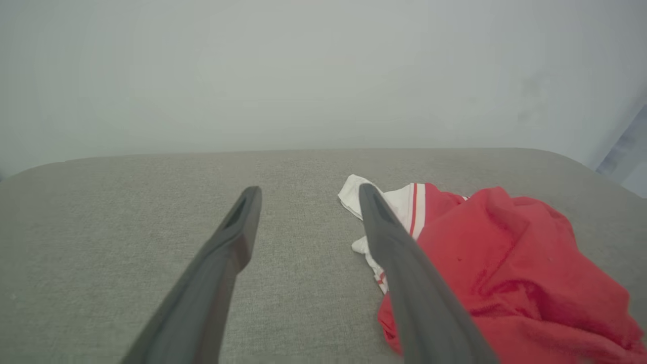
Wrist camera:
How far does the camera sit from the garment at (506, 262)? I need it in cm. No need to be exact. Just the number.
17

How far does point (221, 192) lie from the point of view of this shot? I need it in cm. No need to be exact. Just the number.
32

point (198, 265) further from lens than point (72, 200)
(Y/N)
N.

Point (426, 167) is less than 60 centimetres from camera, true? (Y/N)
Y.

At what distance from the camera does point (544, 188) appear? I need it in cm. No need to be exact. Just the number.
39

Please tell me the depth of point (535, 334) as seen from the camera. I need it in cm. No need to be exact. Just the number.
15

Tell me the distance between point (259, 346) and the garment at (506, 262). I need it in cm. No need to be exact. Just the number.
19

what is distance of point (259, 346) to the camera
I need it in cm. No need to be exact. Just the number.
18

